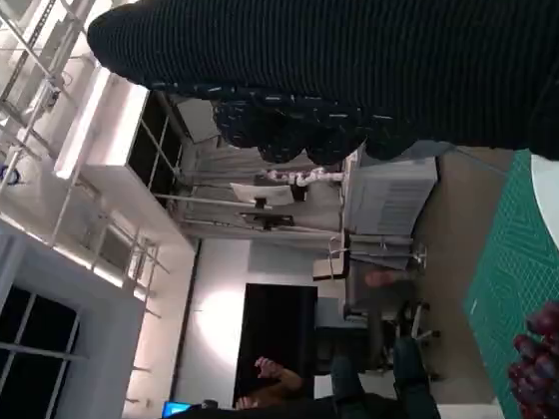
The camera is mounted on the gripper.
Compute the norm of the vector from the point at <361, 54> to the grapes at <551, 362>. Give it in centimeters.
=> 38.5
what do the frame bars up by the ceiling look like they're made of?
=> Metal, by the look of it
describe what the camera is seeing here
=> A sideways view of a lab-like room with metal framing and a chair in the background, a black ribbed shape across the top, and dark red grapes by a green mat and a white dish on the right.
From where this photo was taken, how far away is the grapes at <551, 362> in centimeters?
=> 34.1
